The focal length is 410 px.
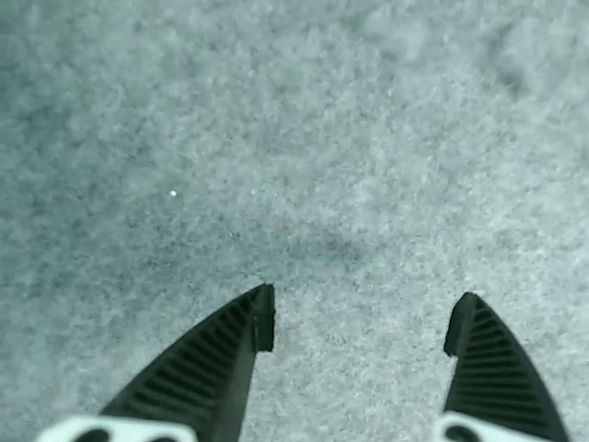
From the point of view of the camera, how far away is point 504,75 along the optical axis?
0.139 meters

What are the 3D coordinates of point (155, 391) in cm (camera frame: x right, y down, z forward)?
(-3.0, 3.4, 8.3)

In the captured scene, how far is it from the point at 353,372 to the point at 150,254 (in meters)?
0.089

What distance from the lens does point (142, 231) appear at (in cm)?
14.4

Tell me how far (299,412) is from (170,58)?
13.8cm

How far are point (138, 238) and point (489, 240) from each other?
12.6 cm

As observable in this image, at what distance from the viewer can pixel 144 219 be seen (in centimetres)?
14.3

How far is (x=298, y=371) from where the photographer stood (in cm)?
16.1

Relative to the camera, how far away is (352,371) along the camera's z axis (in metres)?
0.163

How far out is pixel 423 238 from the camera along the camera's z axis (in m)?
0.152

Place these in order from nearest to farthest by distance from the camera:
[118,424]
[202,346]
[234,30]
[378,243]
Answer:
[118,424] < [202,346] < [234,30] < [378,243]

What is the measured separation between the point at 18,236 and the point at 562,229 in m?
0.193

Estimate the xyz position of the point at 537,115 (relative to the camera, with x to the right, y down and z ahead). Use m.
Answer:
(0.080, -0.036, 0.143)

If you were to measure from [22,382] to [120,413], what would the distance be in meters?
0.110

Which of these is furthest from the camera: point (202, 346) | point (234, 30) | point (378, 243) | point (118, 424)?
point (378, 243)

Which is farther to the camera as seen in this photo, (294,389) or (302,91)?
(294,389)

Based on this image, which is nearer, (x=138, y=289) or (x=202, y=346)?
(x=202, y=346)

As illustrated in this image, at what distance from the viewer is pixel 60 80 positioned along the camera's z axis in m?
0.130

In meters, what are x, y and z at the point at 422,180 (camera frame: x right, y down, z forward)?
(0.041, -0.014, 0.146)

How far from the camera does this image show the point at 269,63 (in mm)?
133

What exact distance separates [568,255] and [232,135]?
0.131m

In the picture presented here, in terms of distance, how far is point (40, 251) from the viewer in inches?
5.66

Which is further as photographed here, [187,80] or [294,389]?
[294,389]
